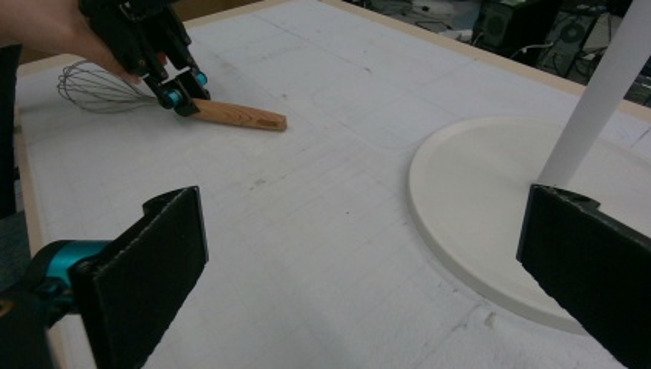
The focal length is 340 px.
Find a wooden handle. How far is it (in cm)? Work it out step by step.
Pixel: (218, 111)
Opposite edges: (198, 109), (286, 123)
Apparent span = √((286 − 198)² + (123 − 109)²) = 89 px
Real span ≈ 9.6 cm
Distance = focal length × real span ÷ apparent span = 340 × 9.6 ÷ 89 = 36.7 cm
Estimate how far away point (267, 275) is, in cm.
22.6
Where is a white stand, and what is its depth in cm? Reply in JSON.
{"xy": [478, 163], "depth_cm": 28.0}
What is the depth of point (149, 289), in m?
0.07
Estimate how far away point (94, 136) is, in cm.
35.3
